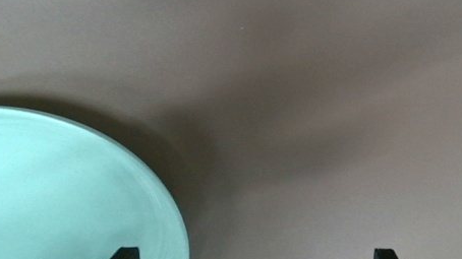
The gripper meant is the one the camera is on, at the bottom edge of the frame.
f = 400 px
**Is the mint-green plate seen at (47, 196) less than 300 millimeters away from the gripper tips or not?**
yes

